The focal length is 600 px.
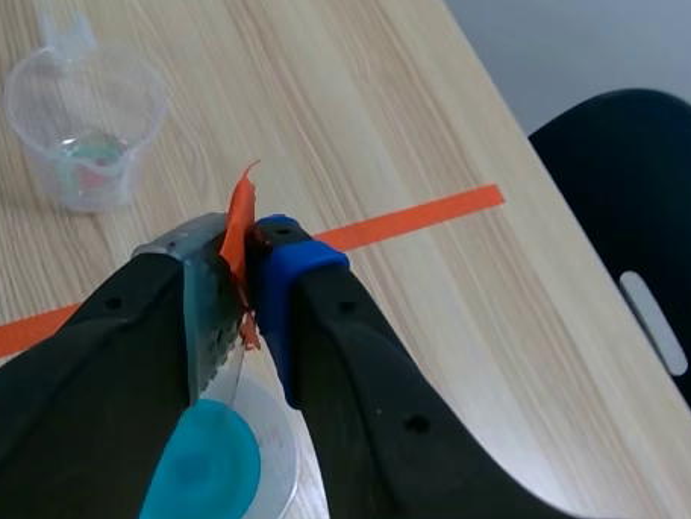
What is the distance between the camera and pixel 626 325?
1.733ft

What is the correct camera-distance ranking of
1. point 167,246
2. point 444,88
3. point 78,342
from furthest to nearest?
point 444,88 → point 167,246 → point 78,342

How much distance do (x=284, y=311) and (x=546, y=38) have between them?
1.05m

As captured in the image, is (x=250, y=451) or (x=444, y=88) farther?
(x=444, y=88)

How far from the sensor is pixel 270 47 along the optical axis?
520 mm

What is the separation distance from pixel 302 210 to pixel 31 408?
40.8 centimetres

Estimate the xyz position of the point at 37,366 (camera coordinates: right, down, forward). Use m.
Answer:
(-0.038, 0.013, 0.071)

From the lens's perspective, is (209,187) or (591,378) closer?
(209,187)

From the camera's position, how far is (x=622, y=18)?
3.120 feet

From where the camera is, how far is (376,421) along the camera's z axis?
0.07 m

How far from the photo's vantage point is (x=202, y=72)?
487 mm

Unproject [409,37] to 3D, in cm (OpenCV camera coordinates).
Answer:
(6.3, -21.9, 57.8)

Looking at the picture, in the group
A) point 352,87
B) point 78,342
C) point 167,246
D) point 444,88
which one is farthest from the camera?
point 444,88

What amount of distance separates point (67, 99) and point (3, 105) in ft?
0.15

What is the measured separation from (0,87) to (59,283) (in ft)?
0.54

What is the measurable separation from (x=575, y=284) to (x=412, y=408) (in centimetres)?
49.4

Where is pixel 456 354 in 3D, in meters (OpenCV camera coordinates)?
(0.084, 0.072, 0.465)

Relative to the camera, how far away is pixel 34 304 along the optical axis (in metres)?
0.38

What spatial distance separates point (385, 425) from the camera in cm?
6.8

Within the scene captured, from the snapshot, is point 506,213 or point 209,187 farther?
point 506,213

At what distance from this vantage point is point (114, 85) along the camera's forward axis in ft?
1.49

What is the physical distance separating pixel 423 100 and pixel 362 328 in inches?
19.62

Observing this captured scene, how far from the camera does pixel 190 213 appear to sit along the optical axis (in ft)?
1.44
